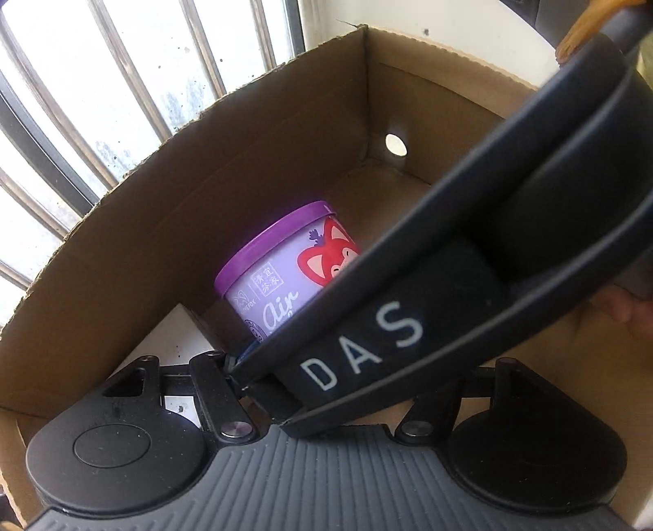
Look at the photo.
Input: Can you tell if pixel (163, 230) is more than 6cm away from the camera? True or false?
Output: True
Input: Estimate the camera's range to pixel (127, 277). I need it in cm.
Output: Approx. 13.4cm
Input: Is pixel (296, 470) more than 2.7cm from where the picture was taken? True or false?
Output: True
